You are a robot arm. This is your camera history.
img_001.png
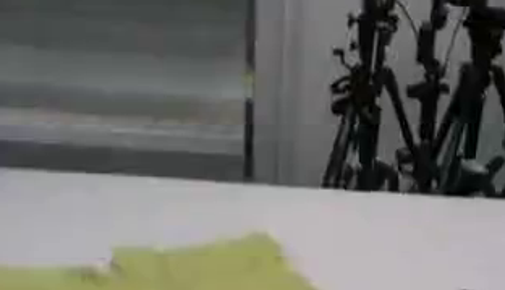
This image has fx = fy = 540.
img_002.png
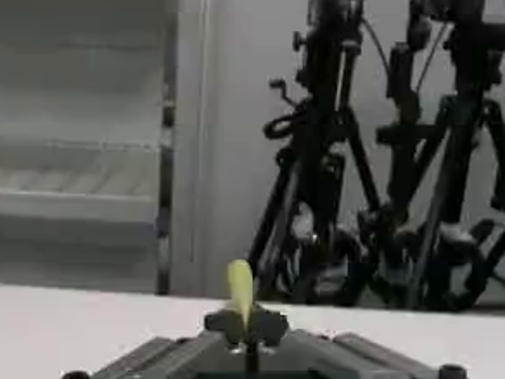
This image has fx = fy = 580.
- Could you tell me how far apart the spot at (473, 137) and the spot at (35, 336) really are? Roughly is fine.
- 0.9 metres
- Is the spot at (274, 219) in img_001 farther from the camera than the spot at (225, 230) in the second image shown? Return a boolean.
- false
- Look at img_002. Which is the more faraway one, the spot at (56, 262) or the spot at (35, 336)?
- the spot at (56, 262)
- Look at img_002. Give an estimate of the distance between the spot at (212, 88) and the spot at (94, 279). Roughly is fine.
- 0.5 metres
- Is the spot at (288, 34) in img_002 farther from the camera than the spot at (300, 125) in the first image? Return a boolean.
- false
